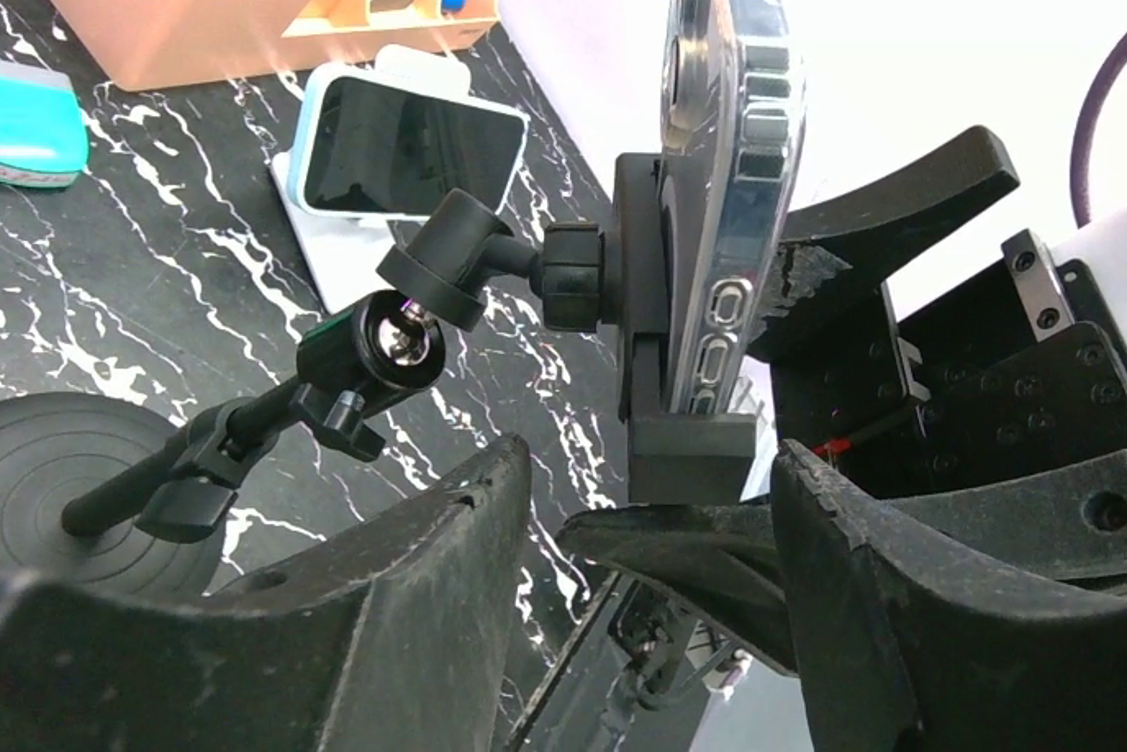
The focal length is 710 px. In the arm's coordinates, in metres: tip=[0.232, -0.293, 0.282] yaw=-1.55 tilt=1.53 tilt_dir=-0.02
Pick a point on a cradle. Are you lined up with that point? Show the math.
Cradle: at (683, 457)
Going straight down, the gripper lands at: (127, 654)
Gap right in the picture ≈ -0.007 m (measured in the arm's xy plane; from this camera angle, the point appears right of the landing spot)
Gap up in the picture ≈ -0.010 m (measured in the arm's xy plane; from this camera angle, the point appears above the landing spot)
Picture right, in the arm's axes = (cos(yaw), sin(yaw)) = (cos(-1.55), sin(-1.55)) = (0.021, -1.000)
Picture up, in the arm's axes = (-sin(yaw), cos(yaw)) = (1.000, 0.021)
Move = gap right · picture right + gap up · picture up = -0.007 · (0.021, -1.000) + (-0.010) · (1.000, 0.021) = (-0.010, 0.007) m
New position = tip + move = (0.232, -0.293) + (-0.010, 0.007) = (0.222, -0.286) m
Distance to move = √((-0.010)² + 0.007²) = 0.012 m
Lined up (within 0.02 m)? 0.012 < 0.02, so yes
